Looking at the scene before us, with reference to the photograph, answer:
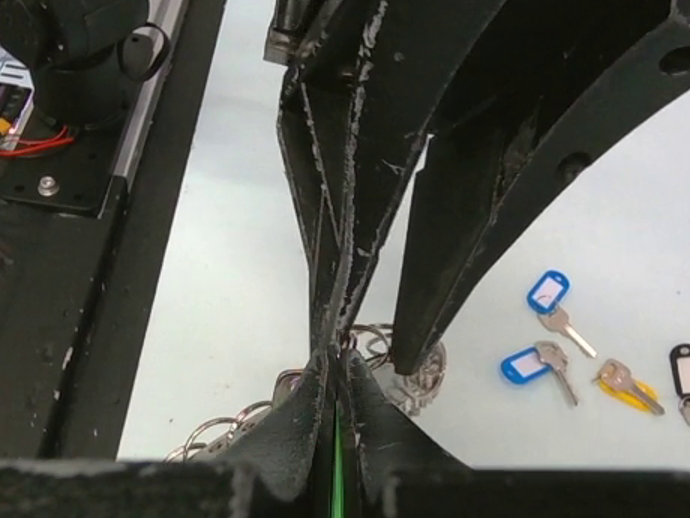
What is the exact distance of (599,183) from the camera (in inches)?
21.80

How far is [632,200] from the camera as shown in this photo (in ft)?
1.803

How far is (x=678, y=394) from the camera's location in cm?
43.7

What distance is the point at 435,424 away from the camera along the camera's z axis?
38.5 cm

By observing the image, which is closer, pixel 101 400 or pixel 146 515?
pixel 146 515

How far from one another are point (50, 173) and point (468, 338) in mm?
329

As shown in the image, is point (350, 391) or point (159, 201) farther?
point (159, 201)

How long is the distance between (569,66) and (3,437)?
0.344m

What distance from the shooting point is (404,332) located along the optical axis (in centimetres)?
17.3

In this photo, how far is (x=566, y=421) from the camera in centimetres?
40.6

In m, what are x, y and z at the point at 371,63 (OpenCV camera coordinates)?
(0.005, -0.038, 0.116)

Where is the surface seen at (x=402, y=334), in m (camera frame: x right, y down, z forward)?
(0.017, 0.022, 0.173)

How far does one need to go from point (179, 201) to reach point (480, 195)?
0.340 metres

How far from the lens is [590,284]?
48.2cm

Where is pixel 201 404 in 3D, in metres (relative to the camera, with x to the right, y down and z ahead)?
(-0.089, 0.091, 0.361)

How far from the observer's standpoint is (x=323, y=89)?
0.530 ft

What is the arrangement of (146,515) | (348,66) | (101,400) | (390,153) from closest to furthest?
(146,515), (390,153), (348,66), (101,400)

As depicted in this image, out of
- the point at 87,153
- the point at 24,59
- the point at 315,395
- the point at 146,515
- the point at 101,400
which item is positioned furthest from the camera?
the point at 87,153

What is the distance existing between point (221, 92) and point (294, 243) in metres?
0.172

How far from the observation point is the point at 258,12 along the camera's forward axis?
1.957ft

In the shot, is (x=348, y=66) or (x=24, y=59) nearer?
(x=348, y=66)

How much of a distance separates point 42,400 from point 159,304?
9.3 cm

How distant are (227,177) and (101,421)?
210 millimetres
